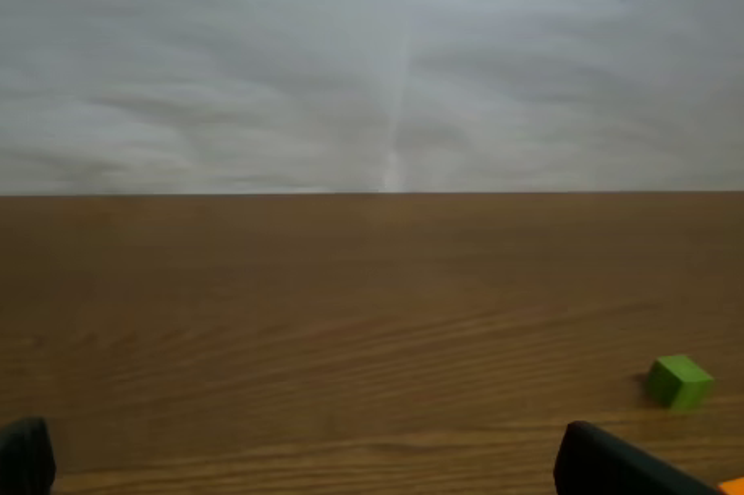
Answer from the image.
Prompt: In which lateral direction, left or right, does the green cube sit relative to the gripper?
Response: Right.

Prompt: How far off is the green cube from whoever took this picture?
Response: 365 mm.

